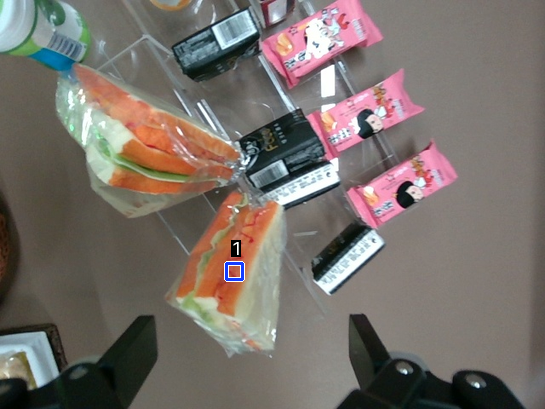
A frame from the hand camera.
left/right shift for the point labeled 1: 17 mm left
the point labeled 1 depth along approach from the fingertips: 53 mm
